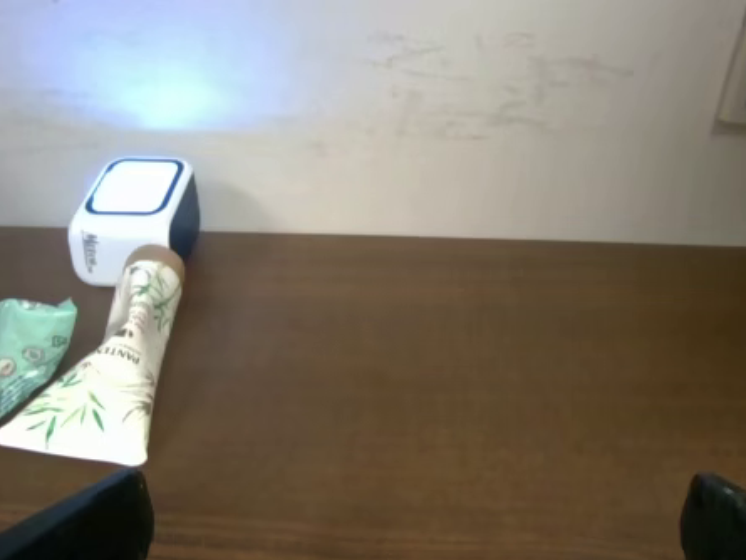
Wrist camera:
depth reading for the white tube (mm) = 309
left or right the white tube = left
